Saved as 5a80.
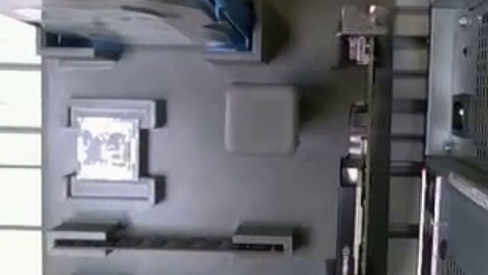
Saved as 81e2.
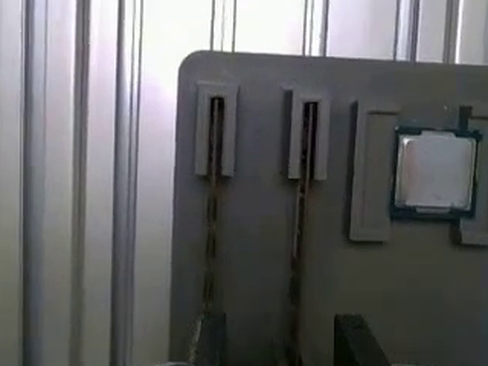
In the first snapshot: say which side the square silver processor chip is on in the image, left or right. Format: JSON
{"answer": "left"}
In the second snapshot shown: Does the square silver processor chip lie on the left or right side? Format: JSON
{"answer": "right"}
